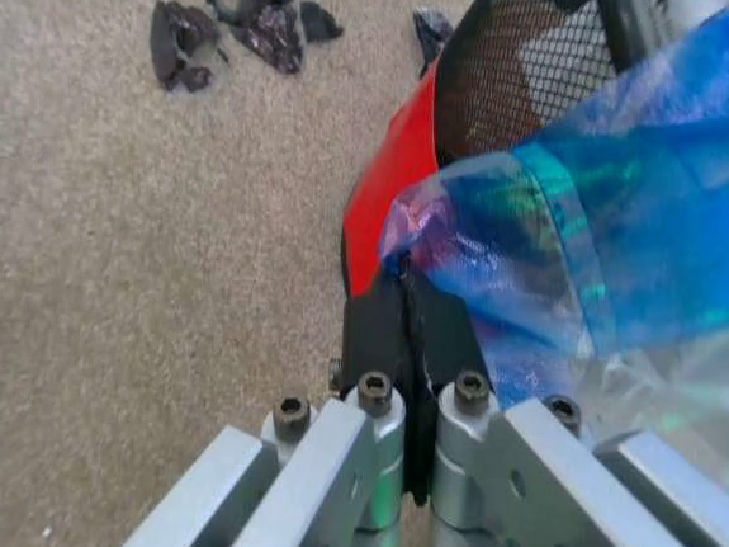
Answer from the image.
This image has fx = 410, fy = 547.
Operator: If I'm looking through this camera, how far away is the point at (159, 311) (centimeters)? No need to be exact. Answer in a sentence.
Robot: From where the picture was taken, the point at (159, 311) is about 29 cm away.
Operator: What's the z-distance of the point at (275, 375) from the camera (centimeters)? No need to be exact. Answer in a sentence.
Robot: The camera is separated from the point at (275, 375) by 32 cm.
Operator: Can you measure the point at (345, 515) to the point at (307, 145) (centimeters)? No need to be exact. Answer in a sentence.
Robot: The real-world distance between the point at (345, 515) and the point at (307, 145) is approximately 33 cm.
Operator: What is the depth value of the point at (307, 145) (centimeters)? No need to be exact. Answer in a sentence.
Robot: The z-distance from the camera to the point at (307, 145) is 37 cm.
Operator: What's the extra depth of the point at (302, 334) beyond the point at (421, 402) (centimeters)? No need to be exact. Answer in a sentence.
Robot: The camera's distance to the point at (302, 334) is greater than its distance to the point at (421, 402) by 24 cm.
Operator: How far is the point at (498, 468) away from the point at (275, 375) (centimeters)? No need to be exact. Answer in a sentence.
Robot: The Euclidean distance from the point at (498, 468) to the point at (275, 375) measures 26 cm.
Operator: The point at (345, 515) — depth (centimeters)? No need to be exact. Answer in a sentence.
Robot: The camera's distance to the point at (345, 515) comes out to 7 cm.
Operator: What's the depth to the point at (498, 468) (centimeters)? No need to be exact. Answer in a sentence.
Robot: The distance from the camera to the point at (498, 468) is 8 cm.
